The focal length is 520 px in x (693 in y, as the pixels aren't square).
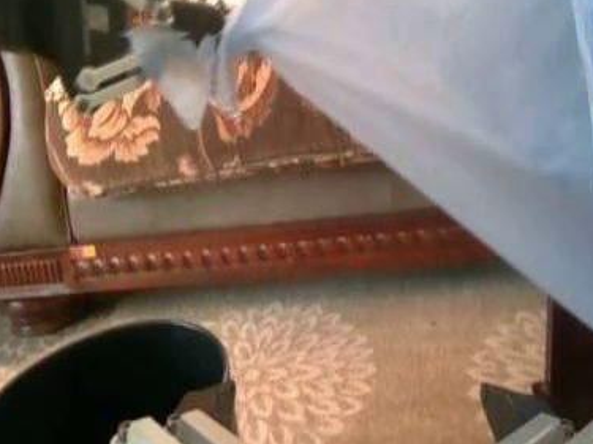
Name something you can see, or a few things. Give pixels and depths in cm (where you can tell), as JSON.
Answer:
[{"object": "bin", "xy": [71, 425], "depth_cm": 52.1}, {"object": "bag", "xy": [528, 76]}]

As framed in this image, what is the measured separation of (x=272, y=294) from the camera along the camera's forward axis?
1.16 metres

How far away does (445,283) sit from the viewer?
3.540 ft

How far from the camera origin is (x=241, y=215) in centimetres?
104.0

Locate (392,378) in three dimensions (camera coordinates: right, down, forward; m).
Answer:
(0.164, 0.200, 0.864)

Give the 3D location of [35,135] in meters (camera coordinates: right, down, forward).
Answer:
(-0.516, -0.129, 1.049)

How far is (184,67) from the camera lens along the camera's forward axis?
305 mm

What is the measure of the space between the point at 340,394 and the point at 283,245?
0.894ft

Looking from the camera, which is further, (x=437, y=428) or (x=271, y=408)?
(x=271, y=408)

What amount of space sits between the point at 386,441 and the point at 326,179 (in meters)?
0.39

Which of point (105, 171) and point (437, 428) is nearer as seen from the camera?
point (437, 428)

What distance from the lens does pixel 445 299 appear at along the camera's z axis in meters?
1.03

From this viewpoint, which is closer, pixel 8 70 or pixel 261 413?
pixel 261 413

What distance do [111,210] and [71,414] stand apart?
587 mm

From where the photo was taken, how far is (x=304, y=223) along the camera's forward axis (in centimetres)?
102.5

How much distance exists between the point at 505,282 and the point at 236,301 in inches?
23.03

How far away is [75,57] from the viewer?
0.29 meters

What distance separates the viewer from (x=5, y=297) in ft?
3.70
